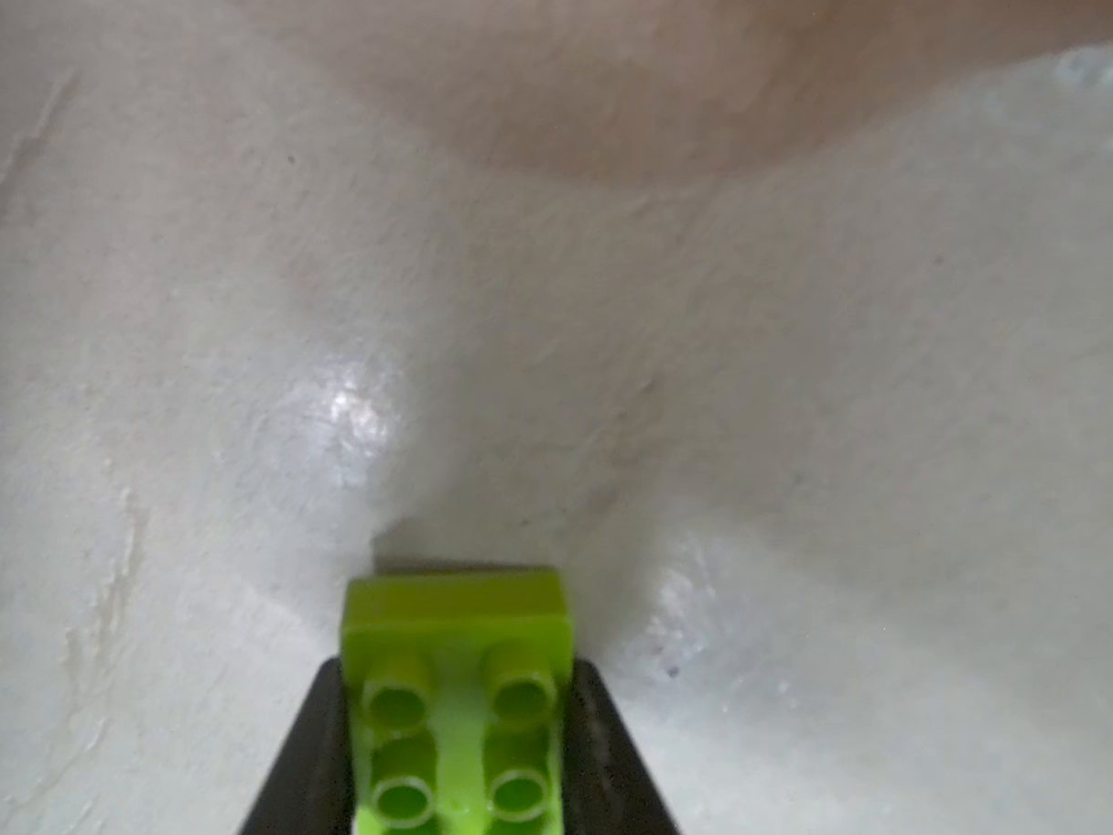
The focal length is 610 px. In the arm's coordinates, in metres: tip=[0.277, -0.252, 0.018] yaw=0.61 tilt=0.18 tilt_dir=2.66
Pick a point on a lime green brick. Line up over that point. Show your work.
Lime green brick: pixel (456, 731)
Spot straight below the gripper: (478, 699)
Offset right in the picture ≈ -0.002 m
Offset up in the picture ≈ 0.006 m (as if seen from straight overhead; perspective puts the point's pixel below the landing spot)
Picture right, in the arm's axes = (cos(yaw), sin(yaw)) = (cos(0.61), sin(0.61)) = (0.820, 0.573)
Picture up, in the arm's axes = (-sin(yaw), cos(yaw)) = (-0.573, 0.820)
Move = offset right × picture right + offset up × picture up = -0.002 × (0.820, 0.573) + 0.006 × (-0.573, 0.820) = (-0.005, 0.004) m
New position = tip + move = (0.277, -0.252) + (-0.005, 0.004) = (0.272, -0.248) m
Length of the move = √((-0.005)² + 0.004²) = 0.006 m
Already lined up (within 0.02 m)? 0.006 < 0.02, so yes
